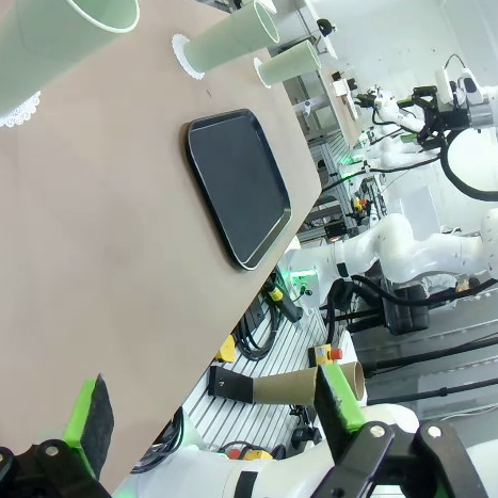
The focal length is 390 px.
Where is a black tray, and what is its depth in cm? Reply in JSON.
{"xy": [231, 161], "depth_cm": 69.2}
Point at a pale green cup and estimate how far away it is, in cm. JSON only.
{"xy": [245, 31], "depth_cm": 59.4}
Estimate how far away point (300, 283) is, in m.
1.14
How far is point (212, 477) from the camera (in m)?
0.47
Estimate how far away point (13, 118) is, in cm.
32.2
